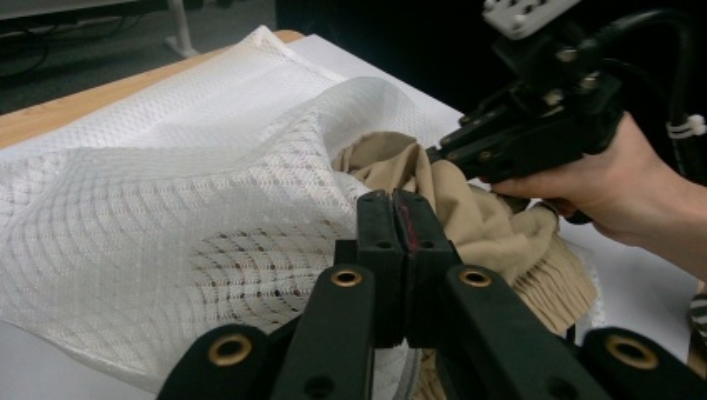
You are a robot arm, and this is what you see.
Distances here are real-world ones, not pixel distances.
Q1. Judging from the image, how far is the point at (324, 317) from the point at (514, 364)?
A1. approx. 0.030 metres

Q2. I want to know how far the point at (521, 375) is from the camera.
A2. approx. 0.049 metres

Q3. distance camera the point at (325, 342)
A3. approx. 0.056 metres

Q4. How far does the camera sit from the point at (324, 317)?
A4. approx. 0.061 metres

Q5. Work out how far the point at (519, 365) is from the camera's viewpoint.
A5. approx. 0.050 metres

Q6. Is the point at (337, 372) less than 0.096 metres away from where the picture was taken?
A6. yes

